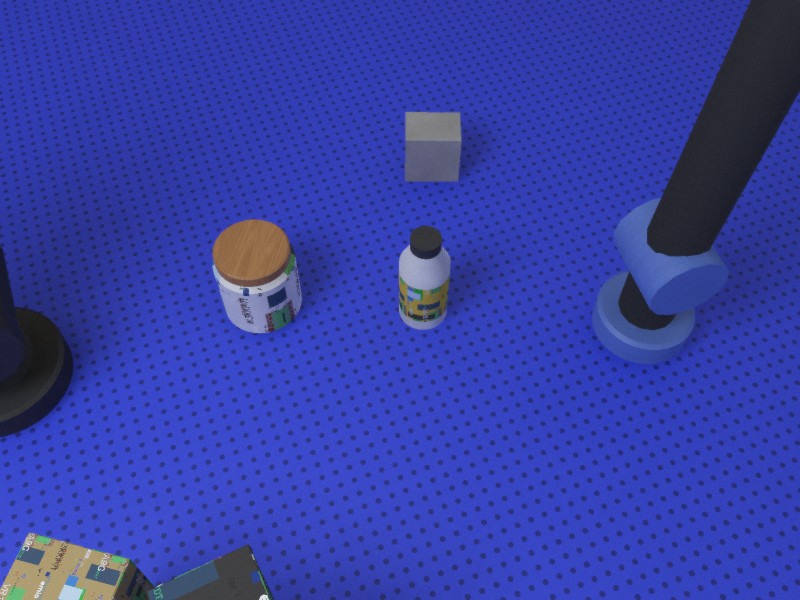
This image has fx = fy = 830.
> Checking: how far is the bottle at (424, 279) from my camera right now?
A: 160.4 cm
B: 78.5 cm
B
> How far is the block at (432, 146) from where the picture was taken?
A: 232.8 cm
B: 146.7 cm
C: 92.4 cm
C
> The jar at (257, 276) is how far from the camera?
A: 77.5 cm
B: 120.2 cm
A
